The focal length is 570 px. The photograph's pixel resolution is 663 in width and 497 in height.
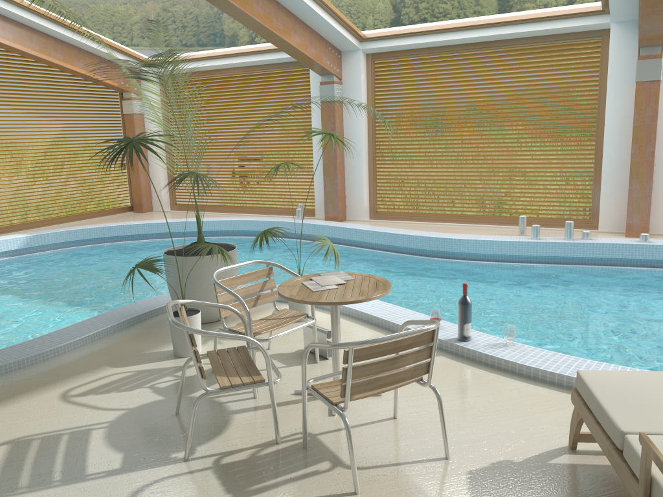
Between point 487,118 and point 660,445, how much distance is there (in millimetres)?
8237

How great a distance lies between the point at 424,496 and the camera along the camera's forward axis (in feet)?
8.60

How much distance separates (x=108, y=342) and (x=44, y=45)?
8156 millimetres

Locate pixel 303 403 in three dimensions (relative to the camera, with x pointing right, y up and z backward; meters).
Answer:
(-0.15, -0.81, -2.99)

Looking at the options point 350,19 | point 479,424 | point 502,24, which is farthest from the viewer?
point 350,19

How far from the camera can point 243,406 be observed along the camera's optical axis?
11.7ft

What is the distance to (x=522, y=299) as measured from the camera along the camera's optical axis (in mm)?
6405

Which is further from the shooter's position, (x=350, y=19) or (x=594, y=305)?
(x=350, y=19)

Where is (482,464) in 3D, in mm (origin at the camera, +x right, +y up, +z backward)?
(748, -1076, -2852)

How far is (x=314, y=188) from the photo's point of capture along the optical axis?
11.1 m

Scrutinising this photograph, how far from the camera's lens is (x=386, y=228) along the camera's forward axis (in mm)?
9334

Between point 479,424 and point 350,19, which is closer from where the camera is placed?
point 479,424

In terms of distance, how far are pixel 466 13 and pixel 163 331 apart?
48.9 ft

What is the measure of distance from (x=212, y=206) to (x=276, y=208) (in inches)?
63.2

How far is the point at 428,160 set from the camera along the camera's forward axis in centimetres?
1037

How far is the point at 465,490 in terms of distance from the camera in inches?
105

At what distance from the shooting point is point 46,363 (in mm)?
4353

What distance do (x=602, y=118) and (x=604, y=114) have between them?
0.23 feet

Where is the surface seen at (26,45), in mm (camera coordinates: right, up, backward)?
(-5469, 3636, -10285)

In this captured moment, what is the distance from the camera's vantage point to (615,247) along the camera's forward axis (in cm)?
764

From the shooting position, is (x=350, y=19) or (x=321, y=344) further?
(x=350, y=19)

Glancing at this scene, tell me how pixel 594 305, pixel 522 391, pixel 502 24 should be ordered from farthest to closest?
pixel 502 24
pixel 594 305
pixel 522 391

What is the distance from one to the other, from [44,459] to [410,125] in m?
8.62
